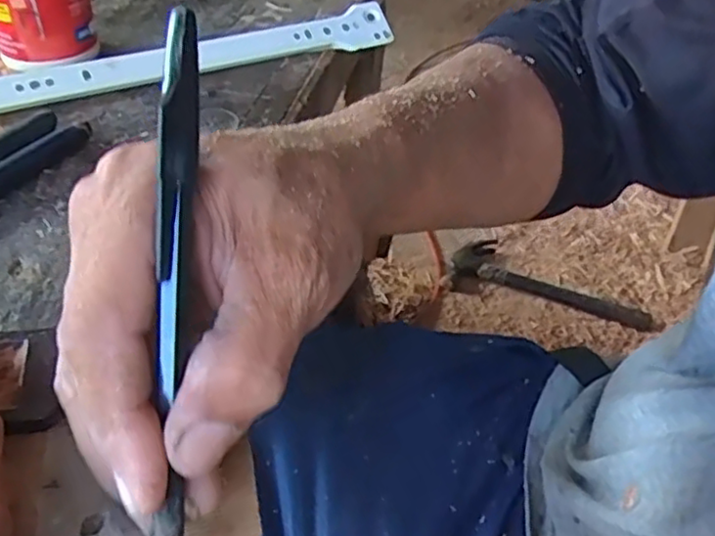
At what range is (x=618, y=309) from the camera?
0.954 m

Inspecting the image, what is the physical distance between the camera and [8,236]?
1.021ft

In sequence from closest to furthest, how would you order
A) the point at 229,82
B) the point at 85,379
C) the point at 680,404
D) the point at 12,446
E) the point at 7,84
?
1. the point at 85,379
2. the point at 12,446
3. the point at 680,404
4. the point at 7,84
5. the point at 229,82

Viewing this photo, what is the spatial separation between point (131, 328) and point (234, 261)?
0.104ft

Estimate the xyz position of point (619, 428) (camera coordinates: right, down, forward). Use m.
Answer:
(0.131, 0.081, 0.337)

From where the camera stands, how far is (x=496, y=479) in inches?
17.23

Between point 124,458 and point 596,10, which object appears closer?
point 124,458

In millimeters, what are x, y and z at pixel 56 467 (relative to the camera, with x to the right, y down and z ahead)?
(-95, 63, 200)

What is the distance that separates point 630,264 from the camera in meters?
1.041

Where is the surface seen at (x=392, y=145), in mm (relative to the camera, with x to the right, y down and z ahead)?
(12, -43, 232)

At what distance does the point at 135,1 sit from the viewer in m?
0.560

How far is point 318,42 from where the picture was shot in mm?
485

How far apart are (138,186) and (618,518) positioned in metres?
0.251

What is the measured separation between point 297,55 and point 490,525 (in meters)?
0.349

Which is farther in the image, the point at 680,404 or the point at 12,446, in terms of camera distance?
the point at 680,404

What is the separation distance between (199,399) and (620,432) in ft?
0.824

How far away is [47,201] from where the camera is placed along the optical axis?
1.105ft

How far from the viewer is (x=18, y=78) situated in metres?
0.397

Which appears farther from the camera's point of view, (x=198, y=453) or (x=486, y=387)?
(x=486, y=387)

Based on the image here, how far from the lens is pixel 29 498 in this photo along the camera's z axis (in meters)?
0.191

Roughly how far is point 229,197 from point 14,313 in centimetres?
16.0

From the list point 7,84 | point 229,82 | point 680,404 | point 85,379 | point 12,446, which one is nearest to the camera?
point 85,379

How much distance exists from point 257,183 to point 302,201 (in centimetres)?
1.5
